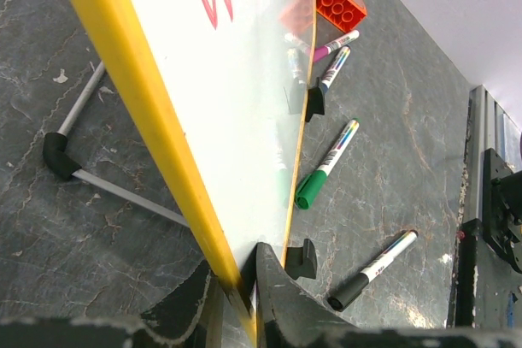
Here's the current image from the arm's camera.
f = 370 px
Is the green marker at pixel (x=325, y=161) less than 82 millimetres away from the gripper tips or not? no
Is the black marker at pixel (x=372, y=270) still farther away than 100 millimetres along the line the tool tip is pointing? no
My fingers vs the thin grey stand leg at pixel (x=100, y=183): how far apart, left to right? left: 75 millimetres
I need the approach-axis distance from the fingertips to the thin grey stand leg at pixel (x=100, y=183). 56 millimetres
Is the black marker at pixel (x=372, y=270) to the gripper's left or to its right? right
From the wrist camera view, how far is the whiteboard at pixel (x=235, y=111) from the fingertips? 67 millimetres
